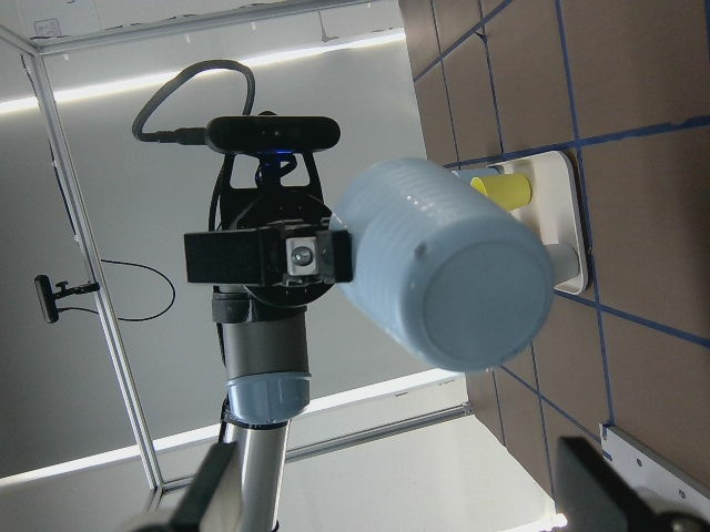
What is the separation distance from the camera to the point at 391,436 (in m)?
1.537

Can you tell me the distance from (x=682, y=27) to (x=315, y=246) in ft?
1.581

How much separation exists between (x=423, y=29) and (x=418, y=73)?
0.124 metres

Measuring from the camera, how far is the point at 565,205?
0.779m

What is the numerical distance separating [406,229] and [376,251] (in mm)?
18

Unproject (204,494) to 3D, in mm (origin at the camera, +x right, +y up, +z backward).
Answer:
(-35, -52, -117)

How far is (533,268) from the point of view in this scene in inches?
9.45

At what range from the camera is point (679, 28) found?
0.507 m

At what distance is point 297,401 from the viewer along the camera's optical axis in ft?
1.460

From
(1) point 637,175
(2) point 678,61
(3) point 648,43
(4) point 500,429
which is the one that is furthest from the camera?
(4) point 500,429

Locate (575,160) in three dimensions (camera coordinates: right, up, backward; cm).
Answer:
(30.9, 15.1, -73.3)

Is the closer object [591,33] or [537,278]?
[537,278]

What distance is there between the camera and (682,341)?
1.969 ft

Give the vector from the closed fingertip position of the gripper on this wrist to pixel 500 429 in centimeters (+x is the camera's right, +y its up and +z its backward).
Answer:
(35.0, -35.5, -114.1)

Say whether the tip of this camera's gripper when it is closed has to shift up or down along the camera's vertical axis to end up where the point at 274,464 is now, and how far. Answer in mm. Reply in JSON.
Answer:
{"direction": "down", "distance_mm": 132}

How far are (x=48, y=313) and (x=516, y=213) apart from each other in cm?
117.9

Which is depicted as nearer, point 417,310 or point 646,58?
point 417,310

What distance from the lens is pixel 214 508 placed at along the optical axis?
12.0cm

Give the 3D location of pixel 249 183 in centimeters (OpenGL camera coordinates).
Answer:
(-9.2, 7.1, -44.1)

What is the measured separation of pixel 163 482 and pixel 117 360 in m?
0.386

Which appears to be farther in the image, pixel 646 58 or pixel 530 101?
pixel 530 101

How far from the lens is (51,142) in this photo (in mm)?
1283

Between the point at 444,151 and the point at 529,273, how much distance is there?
1067 millimetres

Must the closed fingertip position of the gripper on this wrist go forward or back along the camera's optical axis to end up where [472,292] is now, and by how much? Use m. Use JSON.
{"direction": "forward", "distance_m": 0.076}

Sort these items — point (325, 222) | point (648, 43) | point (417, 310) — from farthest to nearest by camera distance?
1. point (648, 43)
2. point (325, 222)
3. point (417, 310)

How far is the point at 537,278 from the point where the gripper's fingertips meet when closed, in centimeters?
12.2

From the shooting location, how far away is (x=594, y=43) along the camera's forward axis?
63.7 cm
